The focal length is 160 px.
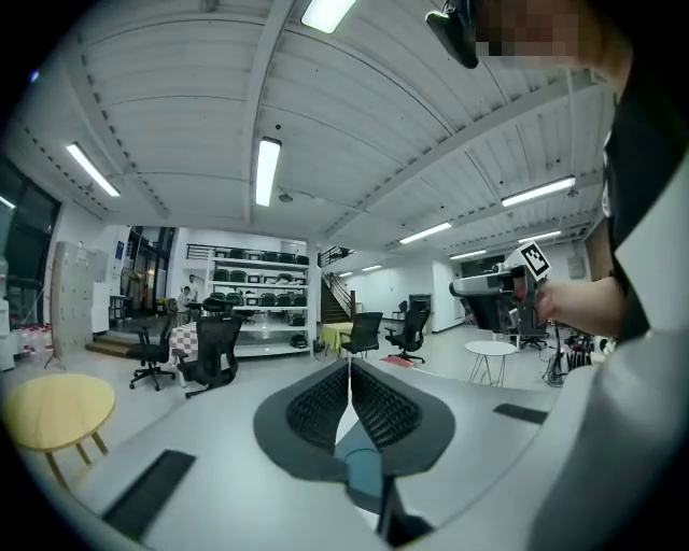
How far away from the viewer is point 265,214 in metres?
3.124

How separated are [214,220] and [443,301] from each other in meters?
6.908

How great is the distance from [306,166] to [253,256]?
198.4 cm

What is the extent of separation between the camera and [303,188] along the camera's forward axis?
2.430 metres

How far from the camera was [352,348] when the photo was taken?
89.59 inches

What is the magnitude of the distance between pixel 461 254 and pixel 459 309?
7.456 ft

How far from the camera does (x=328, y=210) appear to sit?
10.289ft

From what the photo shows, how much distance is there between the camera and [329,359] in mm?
3008

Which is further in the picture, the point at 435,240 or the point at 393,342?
the point at 435,240

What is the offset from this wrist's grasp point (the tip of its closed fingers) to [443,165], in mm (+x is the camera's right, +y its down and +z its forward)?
(1317, -1634, 1699)

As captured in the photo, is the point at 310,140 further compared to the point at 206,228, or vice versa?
the point at 206,228

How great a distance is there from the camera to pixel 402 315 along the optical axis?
18.361 ft

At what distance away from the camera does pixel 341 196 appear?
2.689m

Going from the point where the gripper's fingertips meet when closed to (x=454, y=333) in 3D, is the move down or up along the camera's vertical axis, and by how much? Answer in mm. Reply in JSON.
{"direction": "down", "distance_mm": 1704}

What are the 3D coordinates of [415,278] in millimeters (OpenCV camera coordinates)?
(2334, -8, 5415)

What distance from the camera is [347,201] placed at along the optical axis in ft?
9.358

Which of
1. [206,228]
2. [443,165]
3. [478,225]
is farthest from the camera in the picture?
[478,225]

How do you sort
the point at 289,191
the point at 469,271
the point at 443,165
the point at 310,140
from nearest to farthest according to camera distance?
the point at 310,140 < the point at 443,165 < the point at 289,191 < the point at 469,271

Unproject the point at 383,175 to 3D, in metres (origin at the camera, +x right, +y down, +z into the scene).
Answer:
(0.535, -1.524, 2.157)

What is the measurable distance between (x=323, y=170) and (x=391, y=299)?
500.4cm

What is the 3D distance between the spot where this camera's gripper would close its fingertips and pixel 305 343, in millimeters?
3508

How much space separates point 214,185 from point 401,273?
5.721 m

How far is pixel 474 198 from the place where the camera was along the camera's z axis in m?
2.428

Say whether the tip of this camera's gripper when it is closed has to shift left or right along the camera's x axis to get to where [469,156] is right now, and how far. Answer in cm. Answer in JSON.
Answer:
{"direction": "right", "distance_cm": 160.3}

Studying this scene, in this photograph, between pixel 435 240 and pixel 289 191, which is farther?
pixel 435 240

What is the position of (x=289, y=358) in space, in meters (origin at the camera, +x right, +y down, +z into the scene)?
(-1.168, 1.608, 2.956)

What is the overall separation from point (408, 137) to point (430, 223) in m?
2.501
